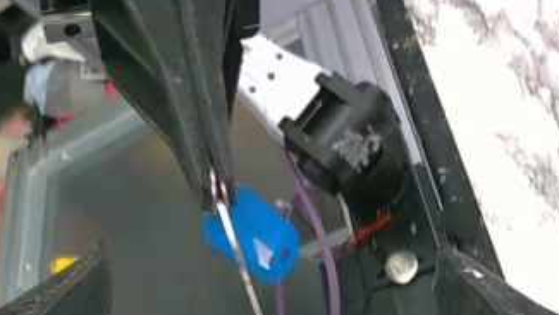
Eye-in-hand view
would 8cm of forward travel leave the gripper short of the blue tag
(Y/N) N
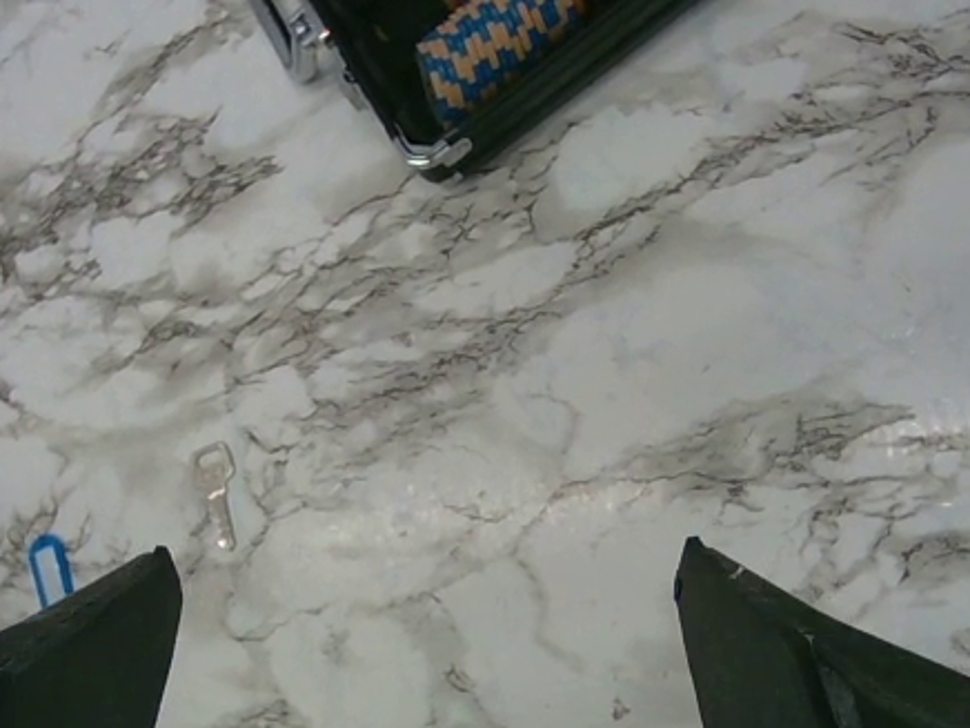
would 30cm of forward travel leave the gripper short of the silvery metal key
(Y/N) N
